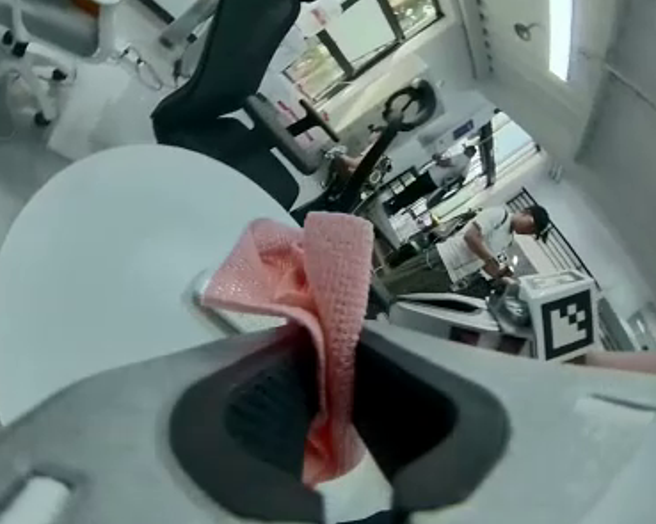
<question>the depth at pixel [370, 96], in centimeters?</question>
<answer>about 281.5 centimeters</answer>
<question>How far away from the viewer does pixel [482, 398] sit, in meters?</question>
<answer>about 0.059 meters</answer>
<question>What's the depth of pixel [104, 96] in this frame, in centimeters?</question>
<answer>about 95.0 centimeters</answer>
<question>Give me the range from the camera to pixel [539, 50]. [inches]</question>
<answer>about 71.3 inches</answer>
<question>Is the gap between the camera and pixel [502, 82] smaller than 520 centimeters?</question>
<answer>yes</answer>
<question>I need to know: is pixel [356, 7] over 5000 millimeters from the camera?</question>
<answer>no</answer>
